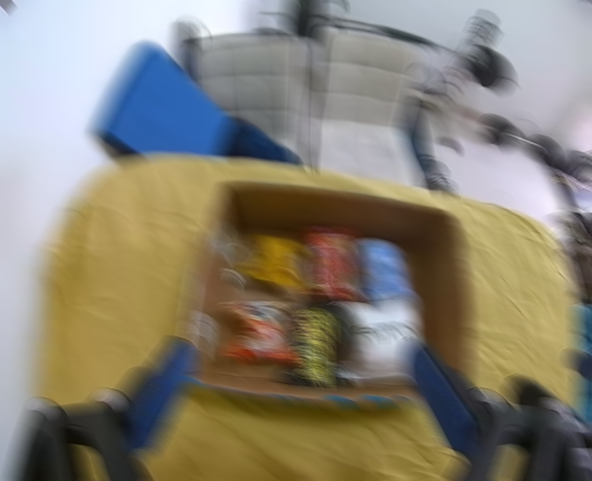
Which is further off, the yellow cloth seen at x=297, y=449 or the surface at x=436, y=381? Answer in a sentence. The yellow cloth seen at x=297, y=449 sits farther back.
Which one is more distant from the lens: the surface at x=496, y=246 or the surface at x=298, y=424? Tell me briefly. The surface at x=496, y=246, by depth.
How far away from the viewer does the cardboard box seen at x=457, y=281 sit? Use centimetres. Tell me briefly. Somewhere near 31.9 centimetres.
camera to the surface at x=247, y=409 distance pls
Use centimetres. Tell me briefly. Around 30.8 centimetres.
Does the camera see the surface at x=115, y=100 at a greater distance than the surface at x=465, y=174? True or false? False.
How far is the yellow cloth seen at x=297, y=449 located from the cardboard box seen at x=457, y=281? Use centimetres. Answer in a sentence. I get 31.6 centimetres.
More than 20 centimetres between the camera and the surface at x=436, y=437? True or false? True.
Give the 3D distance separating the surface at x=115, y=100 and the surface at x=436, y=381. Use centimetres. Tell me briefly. Roughly 67.6 centimetres in a straight line.
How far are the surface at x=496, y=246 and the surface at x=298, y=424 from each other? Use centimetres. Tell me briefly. ~50.3 centimetres
